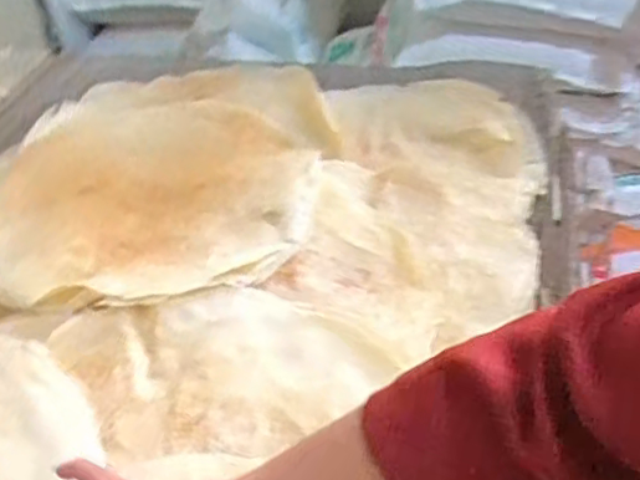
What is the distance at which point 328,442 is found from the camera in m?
0.392

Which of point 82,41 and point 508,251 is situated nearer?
point 508,251

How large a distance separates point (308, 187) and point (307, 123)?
0.142 metres

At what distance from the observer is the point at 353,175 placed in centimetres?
77.5

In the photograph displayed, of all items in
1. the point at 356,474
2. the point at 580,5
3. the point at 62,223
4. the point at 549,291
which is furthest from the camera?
the point at 580,5

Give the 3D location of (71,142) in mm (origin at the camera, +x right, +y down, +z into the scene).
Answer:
(-291, -114, 870)

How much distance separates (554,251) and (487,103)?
24.1 centimetres

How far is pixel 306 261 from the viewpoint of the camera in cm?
69.0

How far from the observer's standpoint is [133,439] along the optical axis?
0.560 meters

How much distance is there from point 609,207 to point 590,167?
0.362 ft

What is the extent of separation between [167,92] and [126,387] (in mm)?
466

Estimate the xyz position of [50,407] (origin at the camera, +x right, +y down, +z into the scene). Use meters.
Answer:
(-0.202, 0.126, 0.558)

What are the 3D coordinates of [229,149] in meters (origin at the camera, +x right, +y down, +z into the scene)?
(-0.103, -0.102, 0.836)

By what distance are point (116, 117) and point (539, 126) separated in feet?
1.689

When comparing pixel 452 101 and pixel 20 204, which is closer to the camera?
pixel 20 204

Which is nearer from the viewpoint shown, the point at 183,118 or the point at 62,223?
the point at 62,223

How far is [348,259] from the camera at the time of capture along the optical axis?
699 mm

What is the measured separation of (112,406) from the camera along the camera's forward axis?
57.6 cm

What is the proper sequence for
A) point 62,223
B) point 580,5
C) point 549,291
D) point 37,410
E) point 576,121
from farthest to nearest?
point 576,121
point 580,5
point 62,223
point 549,291
point 37,410

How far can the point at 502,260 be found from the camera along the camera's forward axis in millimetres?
656

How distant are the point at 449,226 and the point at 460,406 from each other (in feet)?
1.281

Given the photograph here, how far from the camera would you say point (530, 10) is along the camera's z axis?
1.334 m

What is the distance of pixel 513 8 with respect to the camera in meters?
1.339
